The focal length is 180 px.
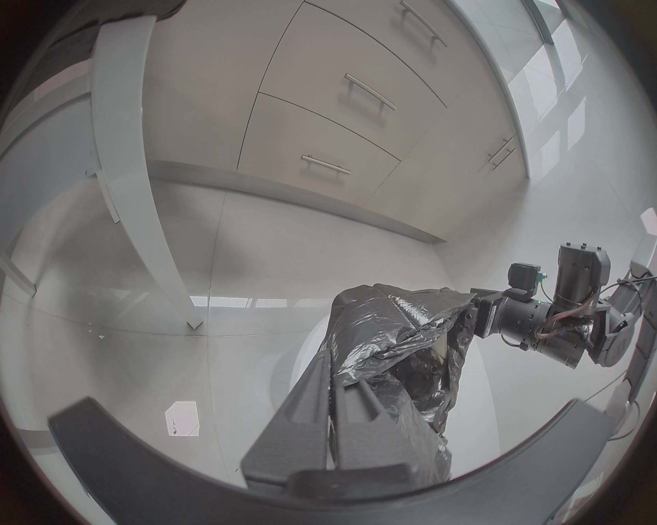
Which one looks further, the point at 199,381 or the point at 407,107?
the point at 407,107

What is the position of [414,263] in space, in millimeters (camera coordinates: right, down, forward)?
(457, 3, 877)

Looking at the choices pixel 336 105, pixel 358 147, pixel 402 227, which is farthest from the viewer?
pixel 402 227

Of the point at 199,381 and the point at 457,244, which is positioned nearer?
the point at 199,381

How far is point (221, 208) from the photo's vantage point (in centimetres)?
47.7

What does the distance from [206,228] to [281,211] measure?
26.2 cm

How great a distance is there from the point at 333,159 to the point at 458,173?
517mm

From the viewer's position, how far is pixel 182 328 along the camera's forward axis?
0.279 m

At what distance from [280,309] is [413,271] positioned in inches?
26.71

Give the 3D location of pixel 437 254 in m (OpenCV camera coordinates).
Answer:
(0.768, -0.061, 1.127)

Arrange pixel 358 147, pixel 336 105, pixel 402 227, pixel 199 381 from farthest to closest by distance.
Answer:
pixel 402 227 → pixel 358 147 → pixel 336 105 → pixel 199 381

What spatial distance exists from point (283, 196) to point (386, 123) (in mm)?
413

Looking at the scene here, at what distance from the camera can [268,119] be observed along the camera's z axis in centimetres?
33.1

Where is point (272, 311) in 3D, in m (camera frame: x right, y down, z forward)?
(-0.132, 0.114, 0.400)

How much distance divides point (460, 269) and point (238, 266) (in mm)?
1205

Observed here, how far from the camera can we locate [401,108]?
349mm

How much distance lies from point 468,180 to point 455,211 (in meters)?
0.204

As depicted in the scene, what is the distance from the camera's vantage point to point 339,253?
24.54 inches

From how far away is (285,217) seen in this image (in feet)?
1.936

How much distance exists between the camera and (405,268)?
798 millimetres

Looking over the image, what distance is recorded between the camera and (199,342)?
0.932ft

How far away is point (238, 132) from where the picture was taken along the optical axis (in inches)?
13.32
